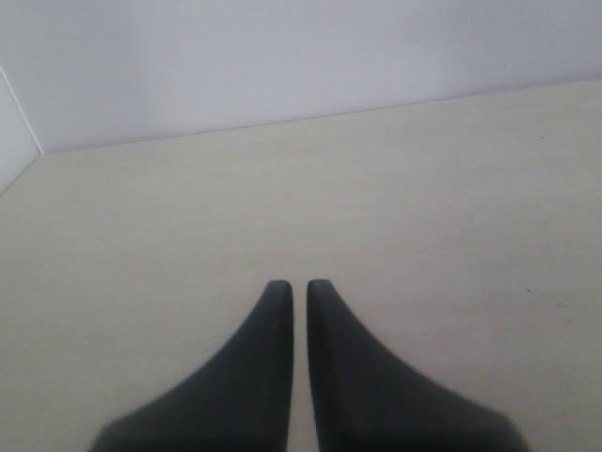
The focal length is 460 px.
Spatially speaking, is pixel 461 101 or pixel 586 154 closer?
pixel 586 154

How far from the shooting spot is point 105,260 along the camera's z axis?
0.45 metres

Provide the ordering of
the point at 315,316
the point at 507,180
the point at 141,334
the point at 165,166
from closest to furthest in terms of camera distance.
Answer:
the point at 315,316, the point at 141,334, the point at 507,180, the point at 165,166

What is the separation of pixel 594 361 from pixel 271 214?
0.30m

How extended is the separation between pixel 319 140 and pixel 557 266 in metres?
0.32

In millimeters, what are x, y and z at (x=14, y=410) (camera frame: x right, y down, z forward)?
(-197, 141, 323)

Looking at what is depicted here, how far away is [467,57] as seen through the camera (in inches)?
23.42

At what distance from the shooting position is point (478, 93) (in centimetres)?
62.8

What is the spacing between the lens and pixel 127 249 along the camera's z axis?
0.46 m

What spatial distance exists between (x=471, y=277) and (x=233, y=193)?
0.27 metres

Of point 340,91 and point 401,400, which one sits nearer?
point 401,400

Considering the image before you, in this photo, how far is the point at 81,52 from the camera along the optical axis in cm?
61.0

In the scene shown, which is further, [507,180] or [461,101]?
[461,101]

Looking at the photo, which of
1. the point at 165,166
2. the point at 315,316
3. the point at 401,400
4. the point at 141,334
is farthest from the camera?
the point at 165,166

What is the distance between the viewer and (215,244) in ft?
1.48

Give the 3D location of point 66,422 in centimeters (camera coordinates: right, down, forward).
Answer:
(-15.4, 14.4, 31.0)

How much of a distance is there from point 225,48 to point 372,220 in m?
0.31

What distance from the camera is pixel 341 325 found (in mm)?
91

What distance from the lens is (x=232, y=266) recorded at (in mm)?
419

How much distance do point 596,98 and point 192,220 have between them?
0.52 meters

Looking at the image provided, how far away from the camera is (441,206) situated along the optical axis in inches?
17.70

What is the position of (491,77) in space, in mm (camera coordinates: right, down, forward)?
(251, -166, 610)

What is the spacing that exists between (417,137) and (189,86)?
1.018 feet
